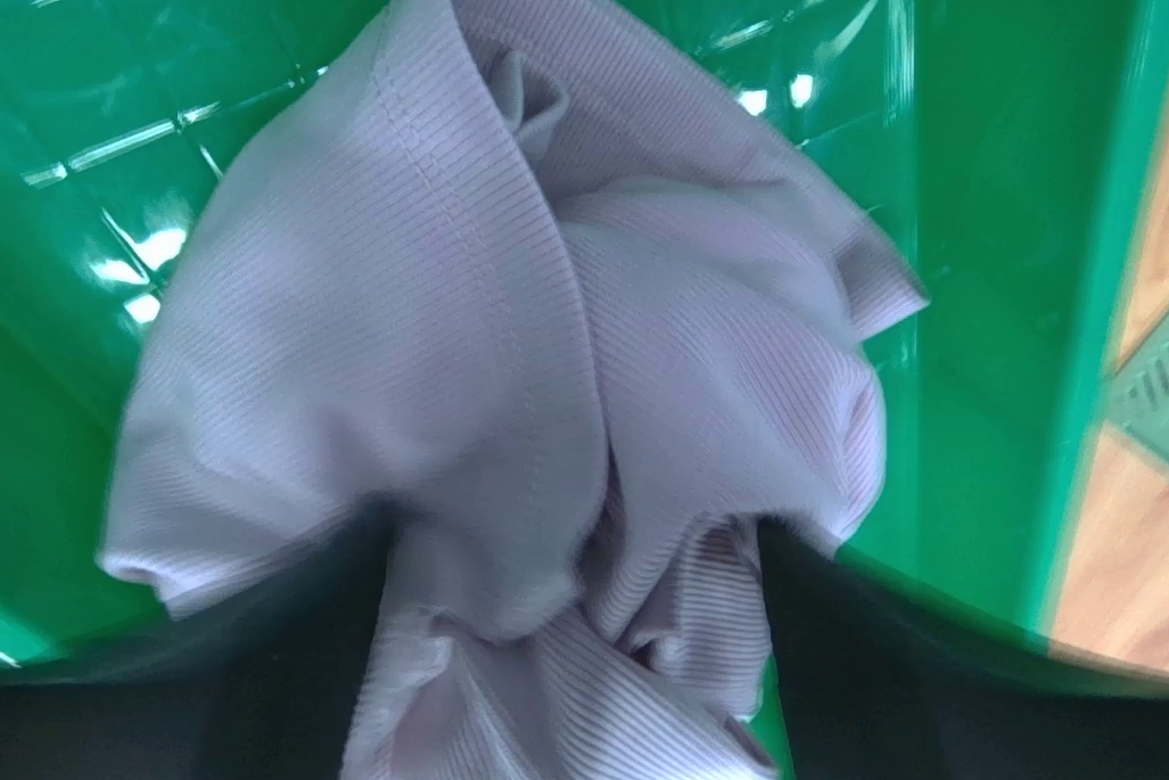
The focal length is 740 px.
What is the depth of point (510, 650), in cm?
12.1
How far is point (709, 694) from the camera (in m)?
0.128
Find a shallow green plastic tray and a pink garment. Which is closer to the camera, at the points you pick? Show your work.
Shallow green plastic tray: at (46, 117), depth ≈ 14.3 cm
Pink garment: at (532, 294), depth ≈ 11.1 cm
Comparison: 11.1 < 14.3
Answer: pink garment
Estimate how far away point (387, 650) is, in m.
0.124
